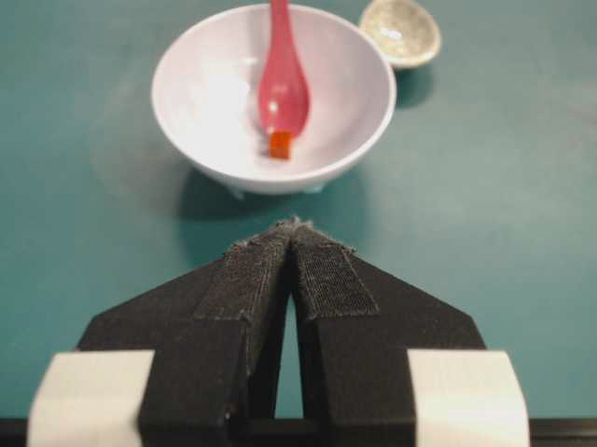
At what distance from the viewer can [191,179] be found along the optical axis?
0.363 m

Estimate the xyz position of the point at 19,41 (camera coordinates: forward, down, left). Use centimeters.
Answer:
(42.7, -12.9, 19.4)

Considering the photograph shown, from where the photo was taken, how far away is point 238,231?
0.344 metres

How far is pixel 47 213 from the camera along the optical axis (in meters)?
0.349

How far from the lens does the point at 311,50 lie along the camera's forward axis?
38.0 cm

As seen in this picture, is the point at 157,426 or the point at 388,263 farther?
the point at 388,263

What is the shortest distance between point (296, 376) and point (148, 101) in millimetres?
210

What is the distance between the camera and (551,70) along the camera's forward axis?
0.415 meters

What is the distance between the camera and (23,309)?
31.7 cm

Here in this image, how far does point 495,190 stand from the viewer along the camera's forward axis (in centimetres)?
36.1

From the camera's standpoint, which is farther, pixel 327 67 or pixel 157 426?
pixel 327 67

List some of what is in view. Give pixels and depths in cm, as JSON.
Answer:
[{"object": "bowl", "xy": [206, 84], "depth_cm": 37.1}]

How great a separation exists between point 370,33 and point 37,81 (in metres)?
0.233

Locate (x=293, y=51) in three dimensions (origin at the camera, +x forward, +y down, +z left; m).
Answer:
(0.383, -0.108, -0.004)

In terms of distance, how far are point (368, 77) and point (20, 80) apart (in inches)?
9.37

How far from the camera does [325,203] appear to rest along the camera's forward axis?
35.4cm

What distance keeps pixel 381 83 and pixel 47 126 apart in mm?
216
